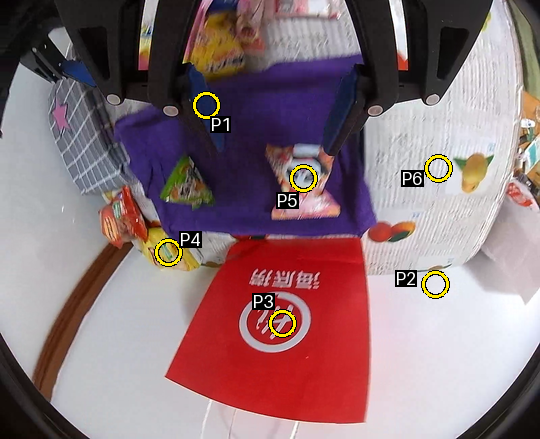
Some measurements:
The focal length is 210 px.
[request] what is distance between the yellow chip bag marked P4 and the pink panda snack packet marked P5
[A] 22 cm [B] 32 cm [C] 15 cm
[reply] B
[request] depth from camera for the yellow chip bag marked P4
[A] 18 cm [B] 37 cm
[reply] B
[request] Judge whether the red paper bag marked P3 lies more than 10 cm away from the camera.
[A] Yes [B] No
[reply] A
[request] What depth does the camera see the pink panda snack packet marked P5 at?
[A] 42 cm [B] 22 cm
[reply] B
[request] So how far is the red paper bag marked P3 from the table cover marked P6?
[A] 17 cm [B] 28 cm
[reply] B
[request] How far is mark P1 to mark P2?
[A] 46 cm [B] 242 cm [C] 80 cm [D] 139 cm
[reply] A
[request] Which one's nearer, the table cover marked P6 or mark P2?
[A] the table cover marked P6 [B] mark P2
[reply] A
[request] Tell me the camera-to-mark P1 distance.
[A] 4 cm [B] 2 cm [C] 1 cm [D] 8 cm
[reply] D
